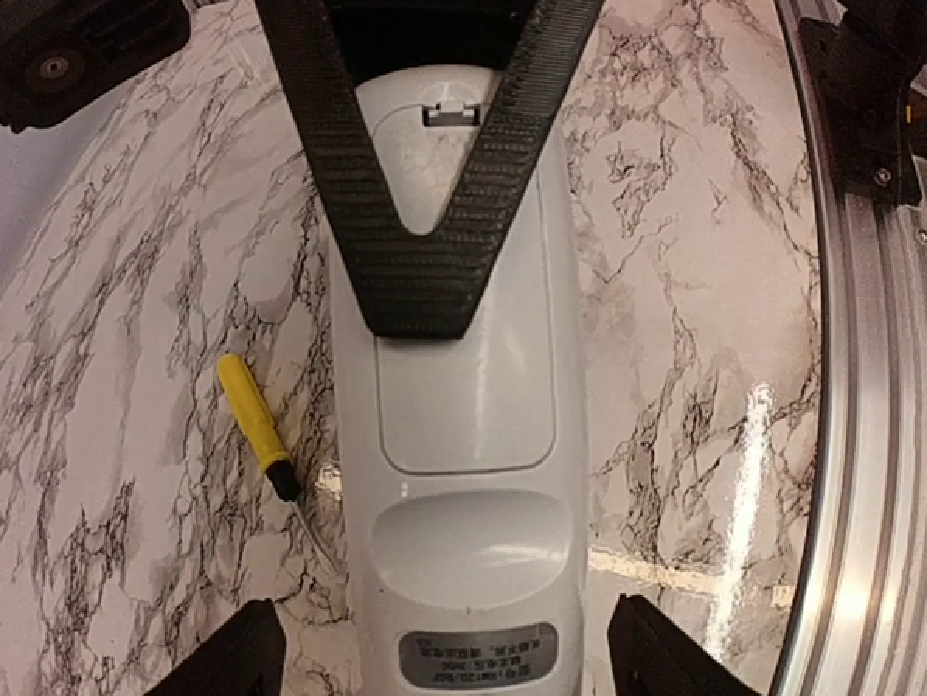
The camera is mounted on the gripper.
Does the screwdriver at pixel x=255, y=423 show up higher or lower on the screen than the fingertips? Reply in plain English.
The screwdriver at pixel x=255, y=423 is higher in the photo.
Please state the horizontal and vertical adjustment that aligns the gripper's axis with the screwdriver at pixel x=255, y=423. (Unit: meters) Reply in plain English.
It's 0.10 meters left and 0.06 meters down in the gripper's frame.
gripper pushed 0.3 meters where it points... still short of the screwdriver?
no
